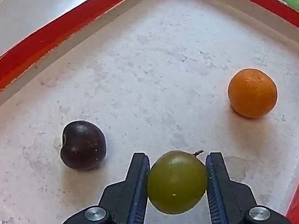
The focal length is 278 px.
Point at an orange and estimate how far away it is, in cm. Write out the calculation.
Pixel: (252, 92)
Edge pixels: (252, 68), (252, 119)
Size in the image = 119 - 68 = 51 px
Physical size: about 3.6 cm
Distance = focal length * physical size / size in the image = 278 * 3.6 / 51 = 19.6 cm
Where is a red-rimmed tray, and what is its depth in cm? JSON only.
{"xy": [46, 46], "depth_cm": 18.9}
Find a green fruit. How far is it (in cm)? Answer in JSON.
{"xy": [177, 182], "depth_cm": 10.5}
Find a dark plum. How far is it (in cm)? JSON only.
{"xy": [83, 145], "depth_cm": 14.2}
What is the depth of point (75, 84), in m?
0.191
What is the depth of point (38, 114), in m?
0.171
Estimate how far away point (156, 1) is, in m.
0.268
